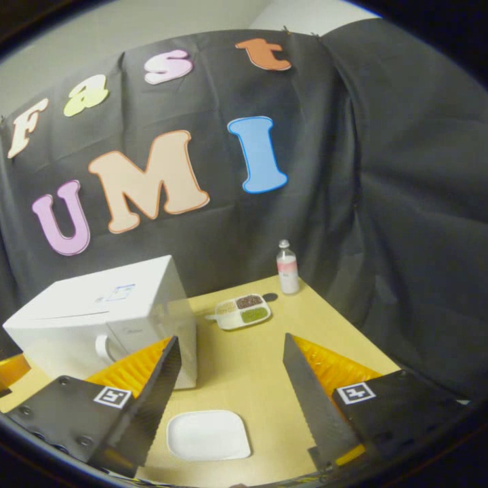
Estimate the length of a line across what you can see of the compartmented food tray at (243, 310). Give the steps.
Actual size ≈ 16.5 cm
Opposite edges: (214, 320), (268, 304)
Size in the image = √((268 - 214)² + (320 - 304)²) = 56 px
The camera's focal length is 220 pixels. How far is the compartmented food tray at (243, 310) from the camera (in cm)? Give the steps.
Distance from the camera = focal length · actual size / size in the image = 220 · 16.5 / 56 = 64.8 cm
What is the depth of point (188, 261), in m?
0.747
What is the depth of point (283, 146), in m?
0.651
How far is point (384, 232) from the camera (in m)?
0.646
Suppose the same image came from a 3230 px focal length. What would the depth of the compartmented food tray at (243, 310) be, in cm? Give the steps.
Distance from the camera = focal length · actual size / size in the image = 3230 · 16.5 / 56 = 951.7 cm
